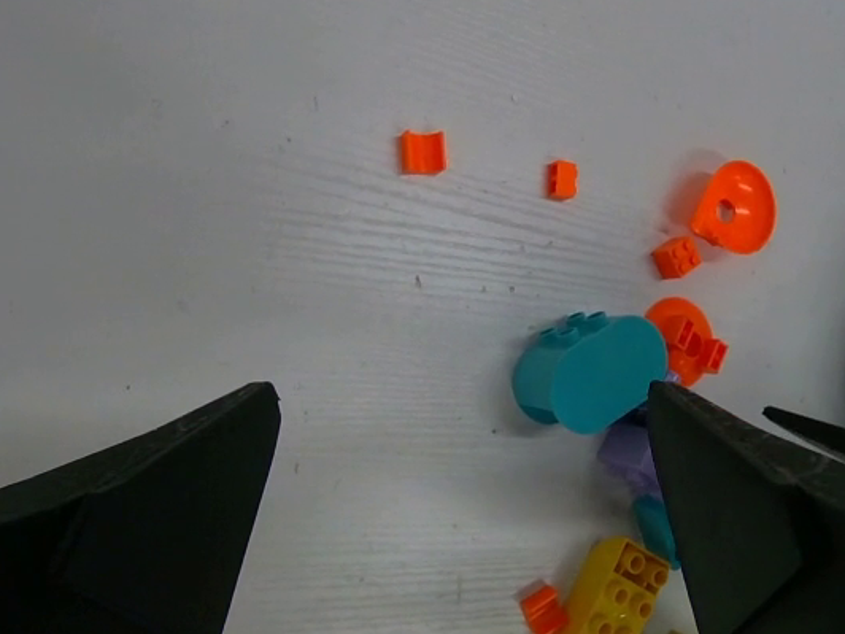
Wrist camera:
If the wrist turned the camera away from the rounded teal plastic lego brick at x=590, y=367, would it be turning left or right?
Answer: Left.
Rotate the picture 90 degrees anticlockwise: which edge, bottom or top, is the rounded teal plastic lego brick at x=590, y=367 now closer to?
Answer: Top.
